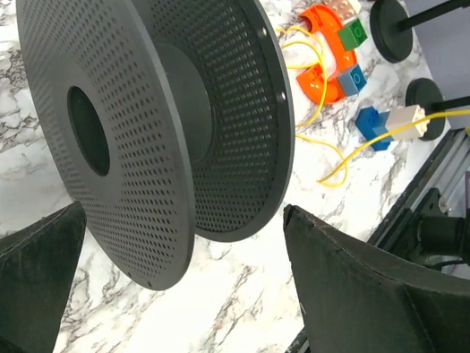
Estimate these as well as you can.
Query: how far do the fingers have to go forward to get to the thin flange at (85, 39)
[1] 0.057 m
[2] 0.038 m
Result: [1] 0.057 m
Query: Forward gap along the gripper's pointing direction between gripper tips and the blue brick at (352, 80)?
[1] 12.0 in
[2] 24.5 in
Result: [1] 12.0 in
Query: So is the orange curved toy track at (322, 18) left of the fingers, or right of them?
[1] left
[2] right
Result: [2] right
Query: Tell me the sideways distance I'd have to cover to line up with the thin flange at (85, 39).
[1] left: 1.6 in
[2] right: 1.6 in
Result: [1] left: 1.6 in
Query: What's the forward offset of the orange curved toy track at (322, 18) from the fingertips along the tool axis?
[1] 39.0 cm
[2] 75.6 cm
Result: [1] 39.0 cm
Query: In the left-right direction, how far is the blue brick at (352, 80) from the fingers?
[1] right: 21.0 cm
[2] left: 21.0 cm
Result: [1] right: 21.0 cm
